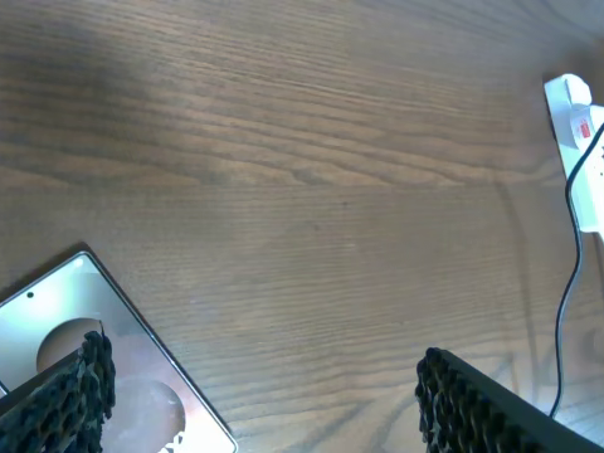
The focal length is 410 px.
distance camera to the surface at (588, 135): 52.2 centimetres.
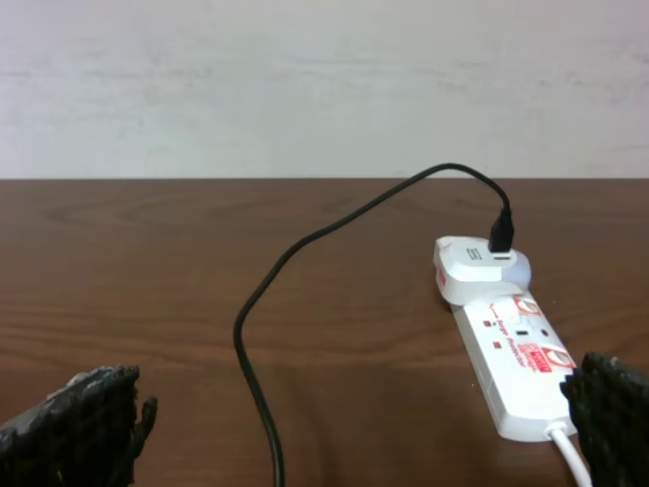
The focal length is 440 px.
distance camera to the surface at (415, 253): 45.1 centimetres.
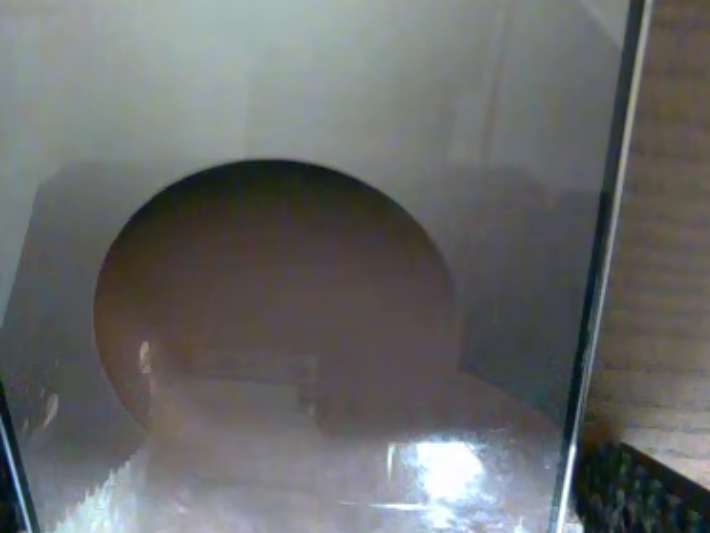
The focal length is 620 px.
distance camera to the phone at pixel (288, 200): 7.3 centimetres.
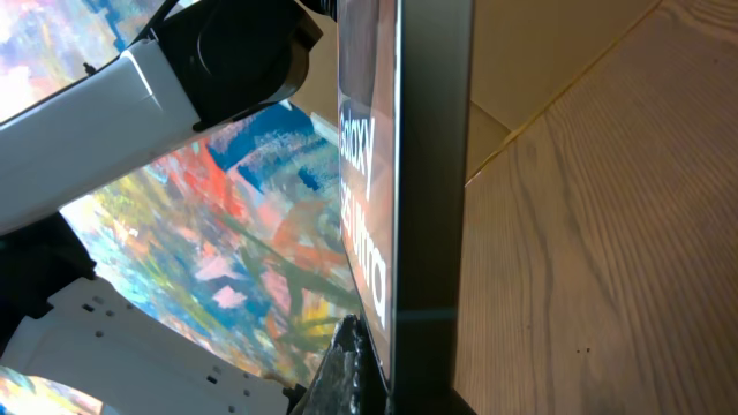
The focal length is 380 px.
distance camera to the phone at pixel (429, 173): 4.8 centimetres.
